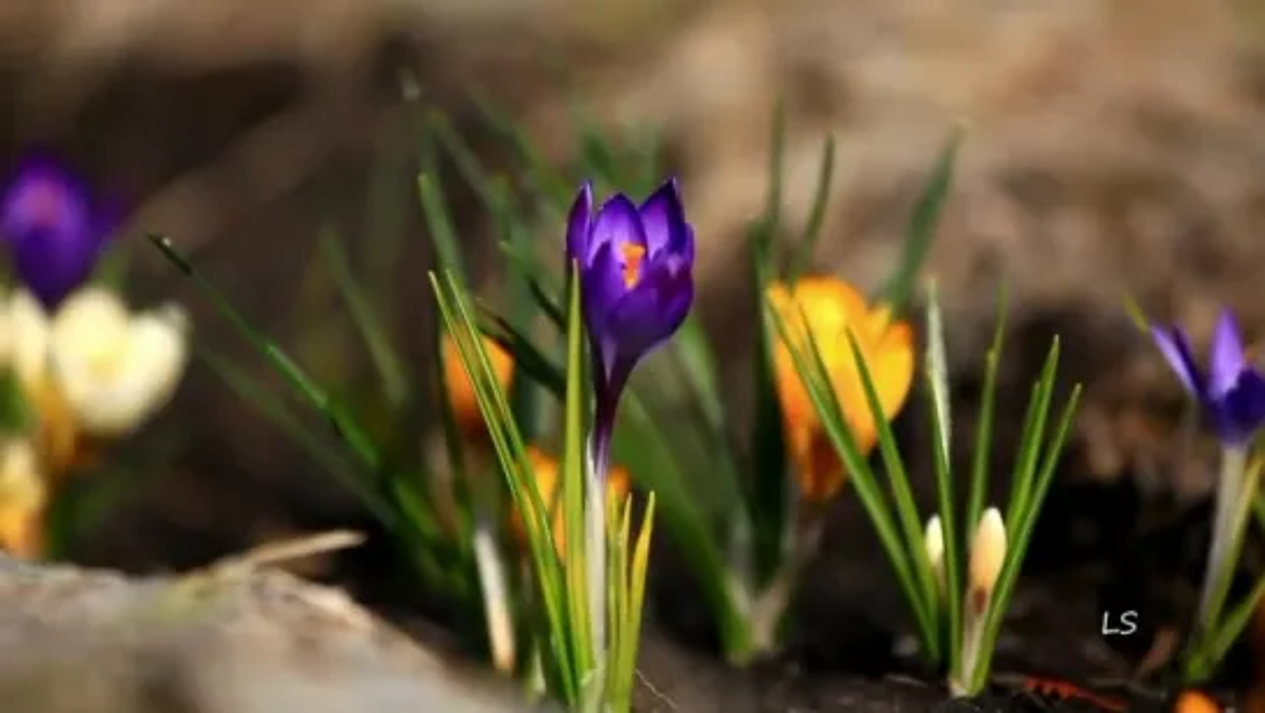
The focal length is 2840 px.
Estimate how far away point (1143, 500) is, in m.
0.758
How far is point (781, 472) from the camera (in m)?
0.691
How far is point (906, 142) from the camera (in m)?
1.027
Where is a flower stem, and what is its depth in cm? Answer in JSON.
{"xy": [597, 539], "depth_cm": 58.9}
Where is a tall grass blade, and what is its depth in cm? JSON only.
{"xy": [277, 358], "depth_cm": 64.1}
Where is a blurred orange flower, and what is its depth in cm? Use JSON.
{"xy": [841, 368], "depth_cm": 65.7}
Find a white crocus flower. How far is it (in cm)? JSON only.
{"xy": [114, 361], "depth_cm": 78.6}
